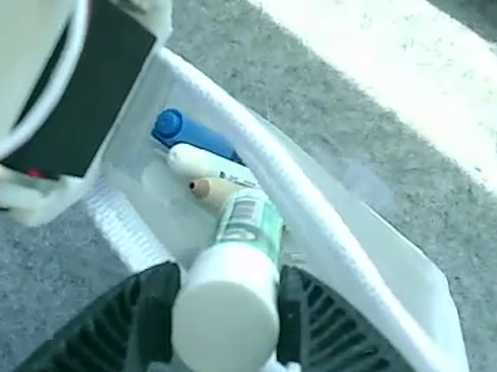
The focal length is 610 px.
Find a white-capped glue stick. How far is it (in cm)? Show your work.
Position in the image: (224, 308)
Endpoints: (183, 282), (275, 285)
Apparent size = √((275 - 183)² + (285 - 282)²) = 92 px
Physical size ≈ 1.9 cm
Distance = focal length · physical size / apparent size = 610 · 1.9 / 92 = 12.6 cm
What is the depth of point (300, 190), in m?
0.140
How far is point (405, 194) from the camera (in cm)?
34.1
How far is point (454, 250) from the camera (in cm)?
32.9
